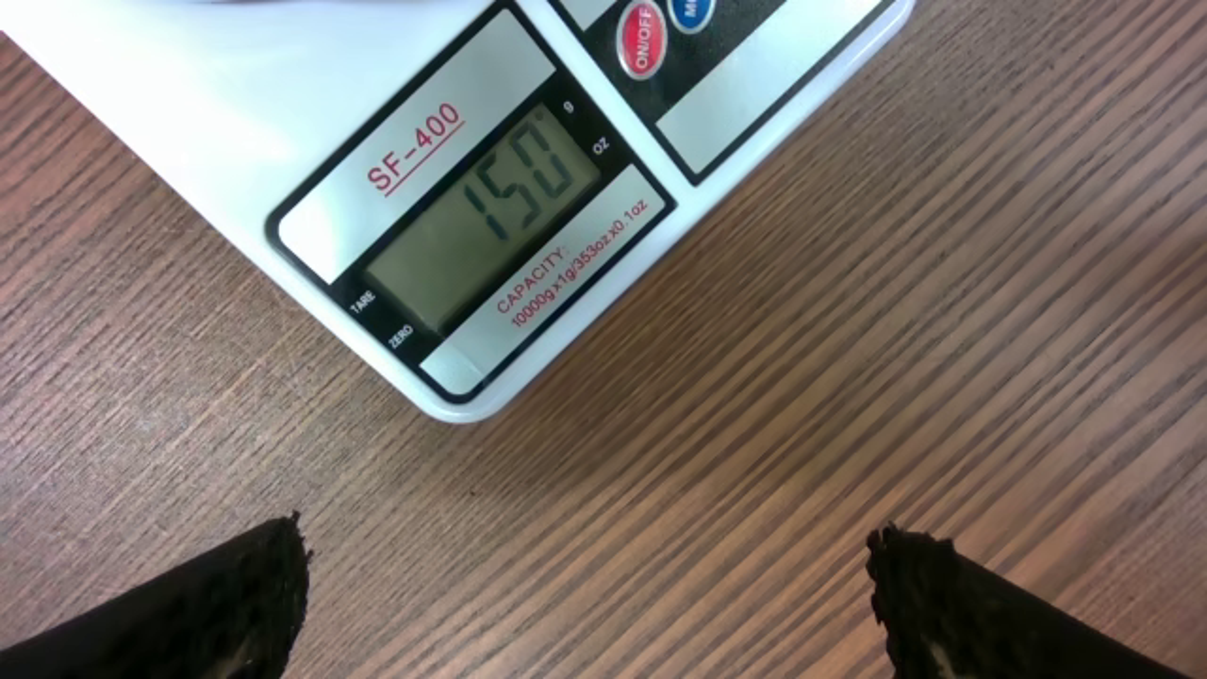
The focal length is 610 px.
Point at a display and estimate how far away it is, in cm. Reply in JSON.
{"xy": [500, 206], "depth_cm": 13.0}
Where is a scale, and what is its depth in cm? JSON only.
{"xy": [455, 157], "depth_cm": 12.5}
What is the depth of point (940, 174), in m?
0.16
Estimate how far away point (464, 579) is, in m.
0.16
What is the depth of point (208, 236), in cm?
14.0
